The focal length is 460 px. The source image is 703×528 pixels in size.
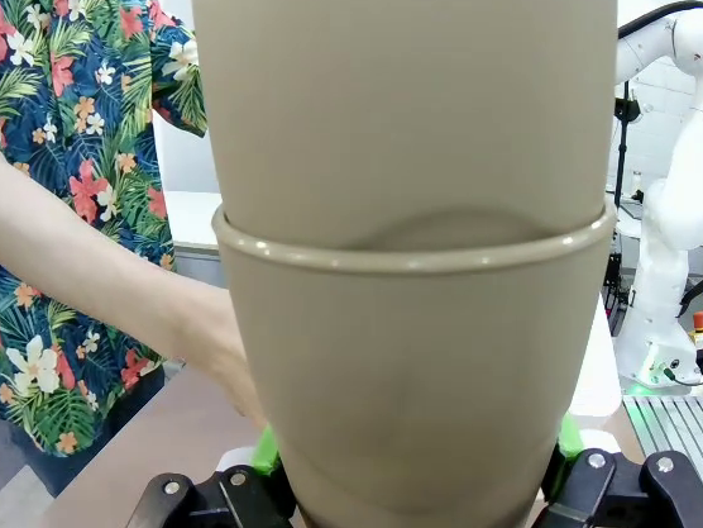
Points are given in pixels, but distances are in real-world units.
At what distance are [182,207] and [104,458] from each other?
1.190 meters

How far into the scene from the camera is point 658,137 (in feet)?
9.143

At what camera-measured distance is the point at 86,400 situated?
50.3 cm

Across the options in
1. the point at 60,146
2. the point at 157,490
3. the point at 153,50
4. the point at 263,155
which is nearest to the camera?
the point at 263,155

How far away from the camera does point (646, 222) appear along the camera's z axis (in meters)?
0.762

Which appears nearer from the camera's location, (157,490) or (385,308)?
(385,308)

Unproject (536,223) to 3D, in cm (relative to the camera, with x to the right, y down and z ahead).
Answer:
(2.6, -0.6, 6.0)

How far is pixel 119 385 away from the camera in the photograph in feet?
1.848

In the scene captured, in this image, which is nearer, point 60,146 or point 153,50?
point 60,146

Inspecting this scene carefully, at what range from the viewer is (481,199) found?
0.058 m

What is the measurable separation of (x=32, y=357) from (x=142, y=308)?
11.59 inches

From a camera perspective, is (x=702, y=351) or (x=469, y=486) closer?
(x=469, y=486)

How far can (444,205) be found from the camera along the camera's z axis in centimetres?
5.8

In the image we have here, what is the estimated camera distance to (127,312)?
28.2 centimetres

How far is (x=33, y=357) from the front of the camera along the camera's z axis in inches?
17.26

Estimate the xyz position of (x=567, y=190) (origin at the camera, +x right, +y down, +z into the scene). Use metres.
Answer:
(0.031, -0.010, 0.060)

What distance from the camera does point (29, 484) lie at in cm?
129.0

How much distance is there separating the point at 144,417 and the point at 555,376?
534 mm

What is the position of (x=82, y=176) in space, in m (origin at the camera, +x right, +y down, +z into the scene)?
(-0.316, -0.101, 0.467)

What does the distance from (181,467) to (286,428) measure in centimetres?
41.8

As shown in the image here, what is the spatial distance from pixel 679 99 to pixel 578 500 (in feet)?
12.367

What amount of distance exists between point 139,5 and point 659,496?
0.693 metres

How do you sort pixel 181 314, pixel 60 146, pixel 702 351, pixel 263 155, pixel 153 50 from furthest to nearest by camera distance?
pixel 702 351 → pixel 153 50 → pixel 60 146 → pixel 181 314 → pixel 263 155
